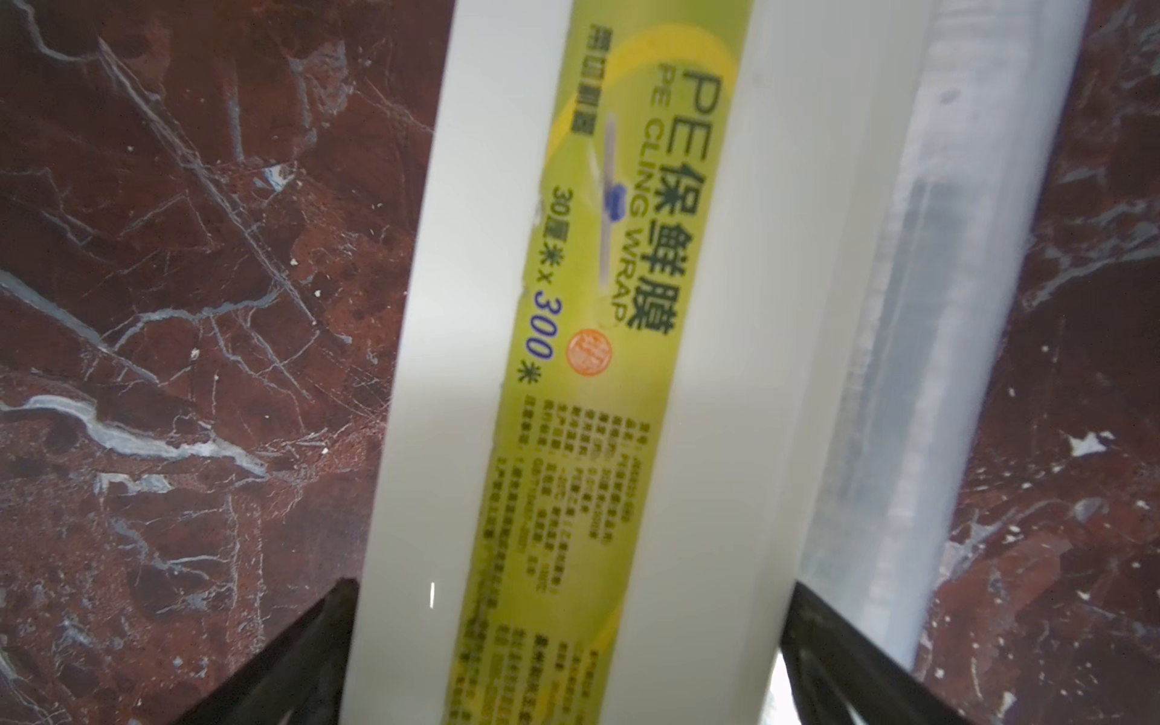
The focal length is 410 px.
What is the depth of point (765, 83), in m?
0.069
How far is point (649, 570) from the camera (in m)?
0.076
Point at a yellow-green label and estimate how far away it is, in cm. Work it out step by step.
Pixel: (650, 54)
Endpoints: (511, 343), (671, 376)
Apparent size = sqrt((671 - 511)**2 + (376 - 343)**2) = 163 px
True size ~ 2.9 cm
Depth = focal length * true size / apparent size = 410 * 2.9 / 163 = 7.3 cm
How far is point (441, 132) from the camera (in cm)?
7.2
